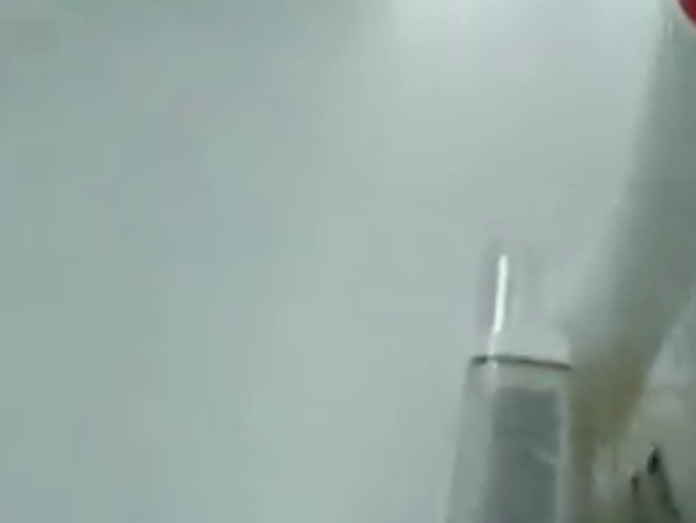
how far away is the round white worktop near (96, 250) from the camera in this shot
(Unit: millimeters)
242 mm
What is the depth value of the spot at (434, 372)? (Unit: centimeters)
17.3 cm
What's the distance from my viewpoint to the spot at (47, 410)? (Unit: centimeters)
18.7 cm
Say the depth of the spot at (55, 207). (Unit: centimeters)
27.4 cm
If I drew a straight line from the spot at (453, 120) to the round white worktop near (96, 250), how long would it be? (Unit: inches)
6.8 in
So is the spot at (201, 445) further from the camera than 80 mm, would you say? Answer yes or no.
yes
